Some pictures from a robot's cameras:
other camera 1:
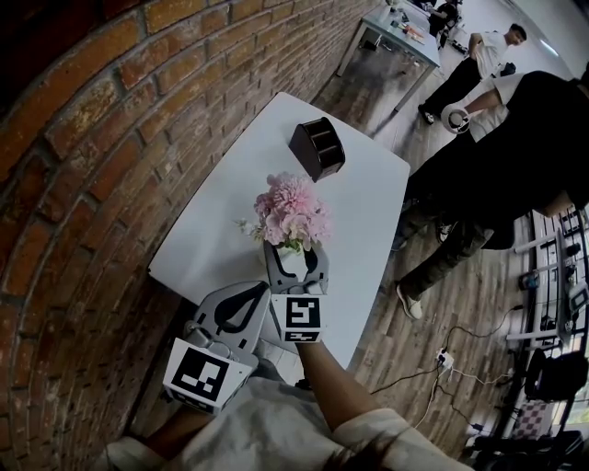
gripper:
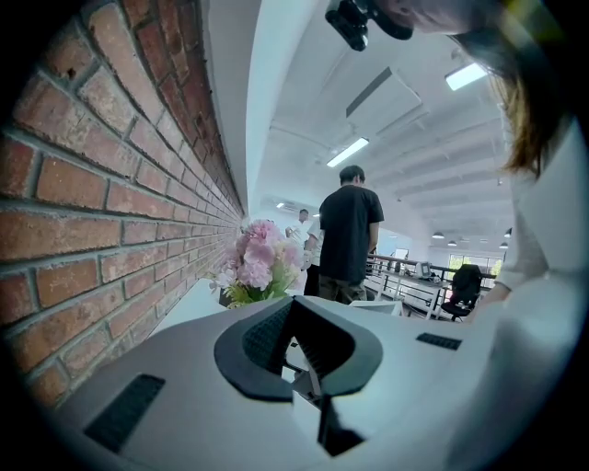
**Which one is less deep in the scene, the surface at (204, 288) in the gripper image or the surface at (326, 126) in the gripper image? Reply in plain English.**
I'd say the surface at (204, 288) in the gripper image.

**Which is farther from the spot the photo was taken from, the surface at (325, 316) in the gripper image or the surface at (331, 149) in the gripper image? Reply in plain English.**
The surface at (331, 149) in the gripper image is the farther one.

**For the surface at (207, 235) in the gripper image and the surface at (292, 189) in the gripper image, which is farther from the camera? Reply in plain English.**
Probably the surface at (292, 189) in the gripper image.

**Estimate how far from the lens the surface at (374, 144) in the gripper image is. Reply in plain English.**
It's about 8.0ft away.

